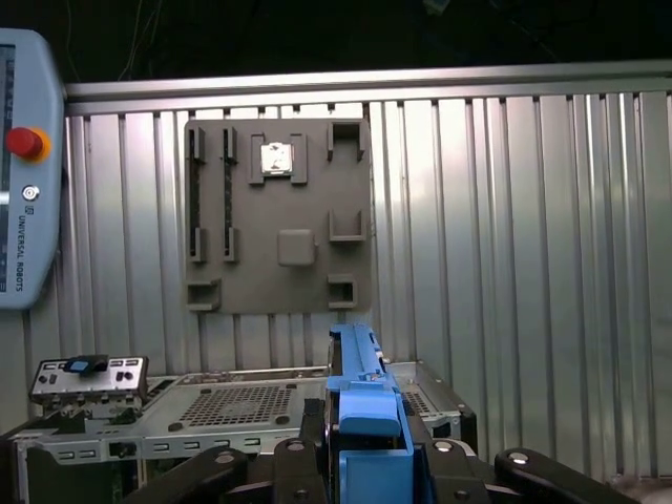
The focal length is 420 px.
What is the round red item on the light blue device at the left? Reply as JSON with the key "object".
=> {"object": "emergency stop button"}
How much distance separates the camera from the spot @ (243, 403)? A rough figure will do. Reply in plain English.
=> The estimated depth of the spot @ (243, 403) from the camera is 360 mm.
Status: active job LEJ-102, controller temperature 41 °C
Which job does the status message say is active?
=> The active job is LEJ-102.
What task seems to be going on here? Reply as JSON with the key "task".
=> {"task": "robotic assembly or disassembly of a desktop computer"}
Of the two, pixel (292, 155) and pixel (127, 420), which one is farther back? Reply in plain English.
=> Comparing how far pixel (292, 155) and pixel (127, 420) are from the camera, the farther is pixel (292, 155).
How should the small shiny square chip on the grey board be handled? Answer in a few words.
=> Gently, by its edges
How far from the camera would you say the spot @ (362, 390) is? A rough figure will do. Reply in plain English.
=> Relative to the camera, the spot @ (362, 390) sits at a depth of 128 mm.
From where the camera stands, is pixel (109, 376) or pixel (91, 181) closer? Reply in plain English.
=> From the camera's viewpoint, the closer of pixel (109, 376) and pixel (91, 181) is pixel (109, 376).
